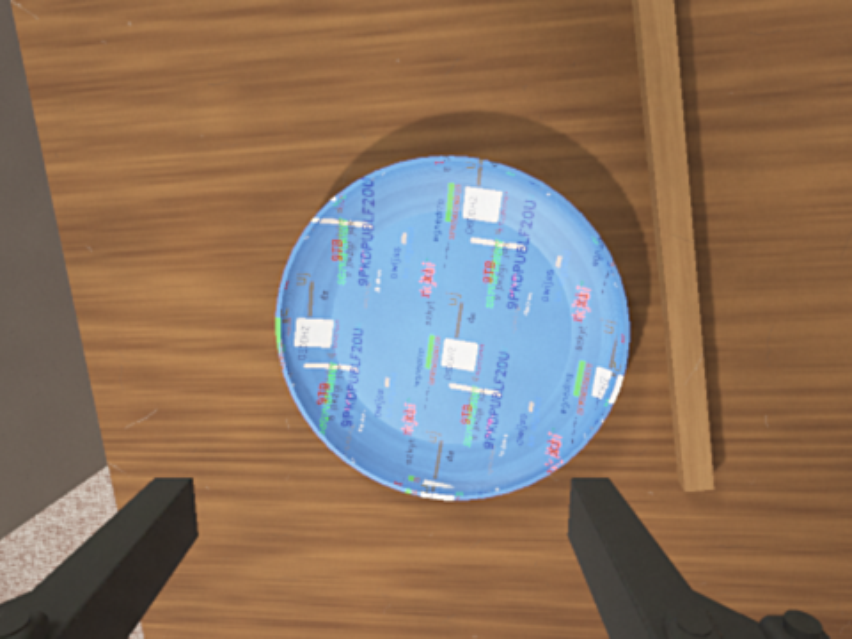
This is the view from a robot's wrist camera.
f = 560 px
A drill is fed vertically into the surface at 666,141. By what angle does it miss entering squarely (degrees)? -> 0
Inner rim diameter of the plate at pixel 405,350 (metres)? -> 0.15
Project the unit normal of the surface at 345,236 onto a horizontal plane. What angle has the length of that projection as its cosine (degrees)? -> 66
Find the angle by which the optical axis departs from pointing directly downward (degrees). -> 16
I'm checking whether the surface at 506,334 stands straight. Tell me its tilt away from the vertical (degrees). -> 90
